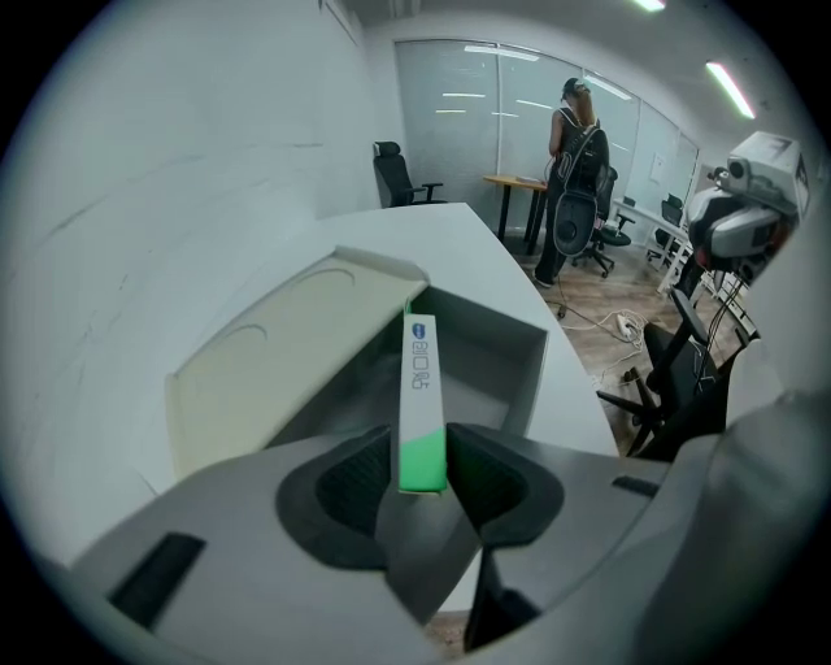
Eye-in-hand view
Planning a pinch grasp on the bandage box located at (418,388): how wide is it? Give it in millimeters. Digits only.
22
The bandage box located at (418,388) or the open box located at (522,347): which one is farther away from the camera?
open box
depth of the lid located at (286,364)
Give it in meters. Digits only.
0.109
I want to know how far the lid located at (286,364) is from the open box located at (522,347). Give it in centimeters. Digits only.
17.6
